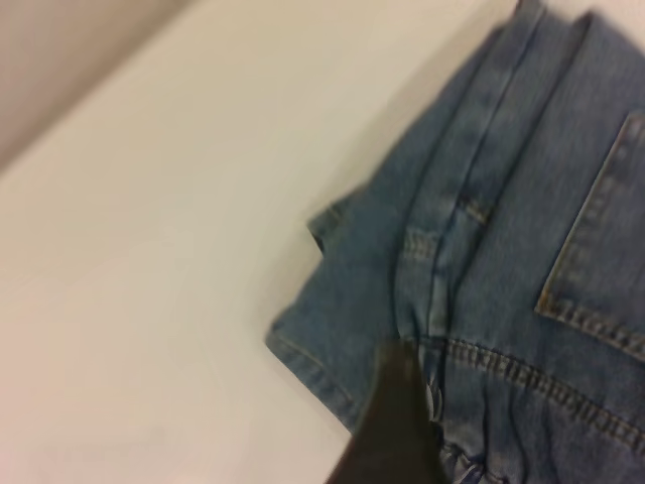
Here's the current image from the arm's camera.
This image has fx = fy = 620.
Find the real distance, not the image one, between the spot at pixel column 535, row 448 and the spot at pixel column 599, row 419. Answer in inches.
1.5 in
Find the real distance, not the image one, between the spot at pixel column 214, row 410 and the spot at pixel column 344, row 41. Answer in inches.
9.9 in
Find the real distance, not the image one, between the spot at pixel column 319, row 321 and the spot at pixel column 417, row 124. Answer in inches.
5.3 in
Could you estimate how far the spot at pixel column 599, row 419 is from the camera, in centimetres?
33.5 cm
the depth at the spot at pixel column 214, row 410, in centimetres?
40.8 cm
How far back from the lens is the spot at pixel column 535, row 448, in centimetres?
34.0 cm
